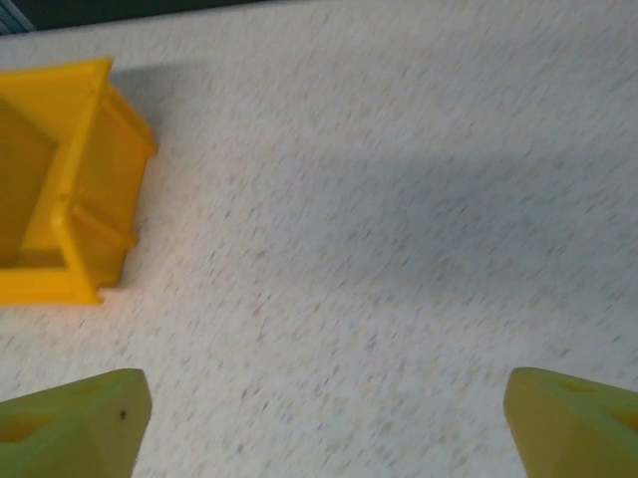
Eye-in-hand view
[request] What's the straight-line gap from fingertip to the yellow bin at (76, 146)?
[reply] About 25.3 cm
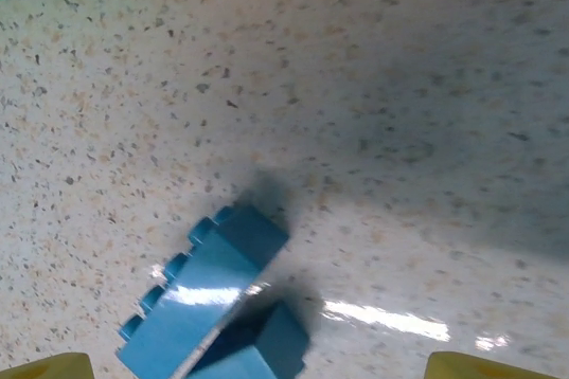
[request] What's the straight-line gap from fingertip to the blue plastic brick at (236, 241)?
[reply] About 4.0 cm
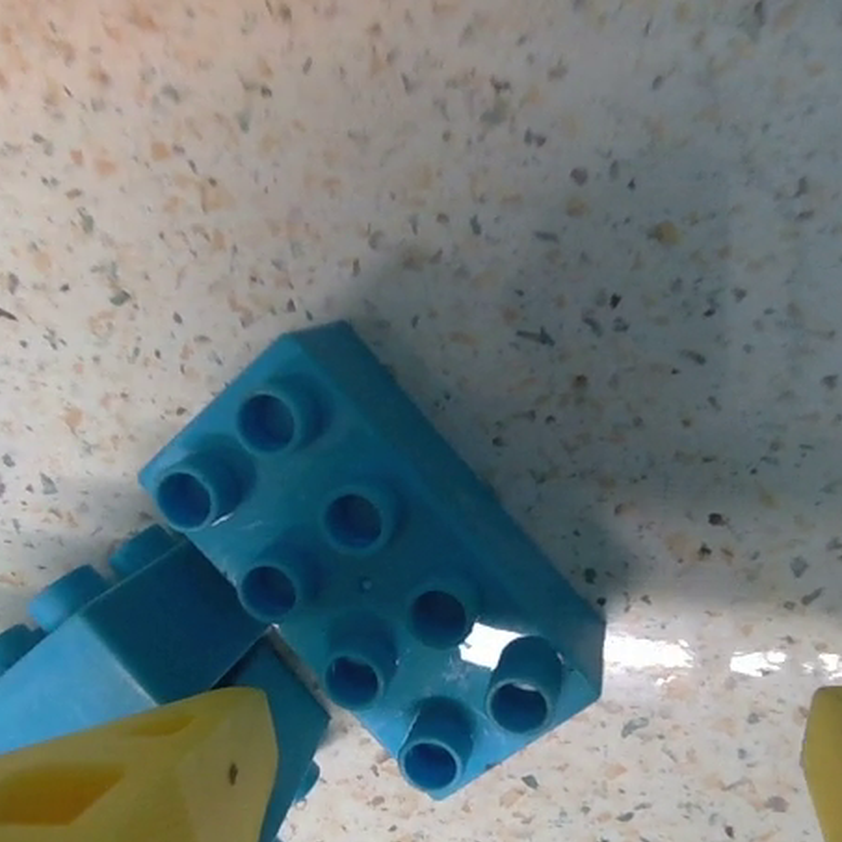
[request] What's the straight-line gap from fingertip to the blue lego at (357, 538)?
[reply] About 3.3 cm
